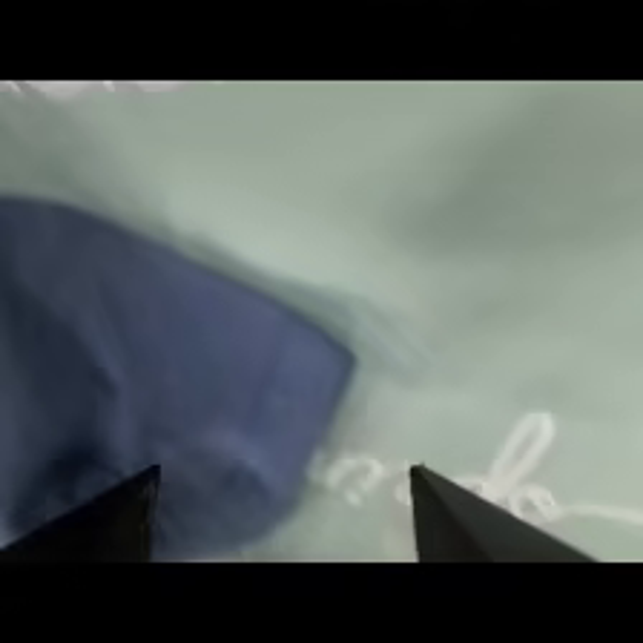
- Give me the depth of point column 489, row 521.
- About 15.3 centimetres
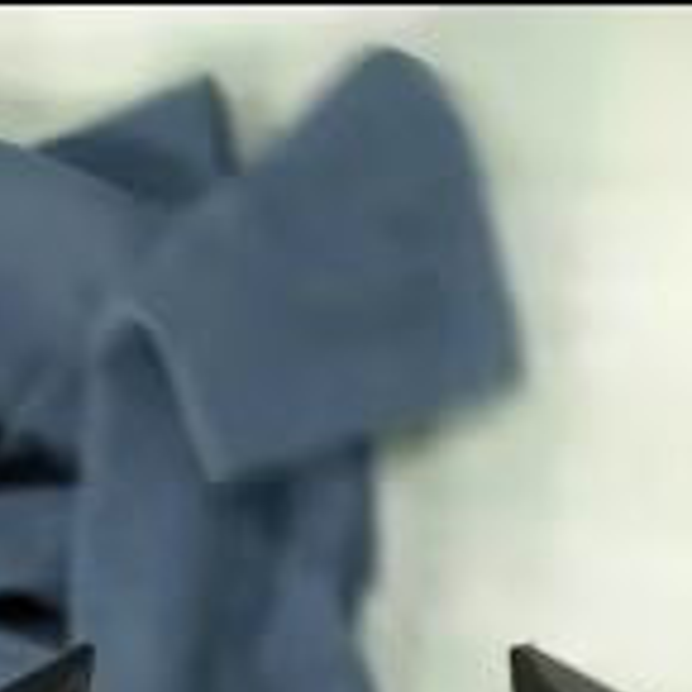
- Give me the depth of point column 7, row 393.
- About 30.5 centimetres
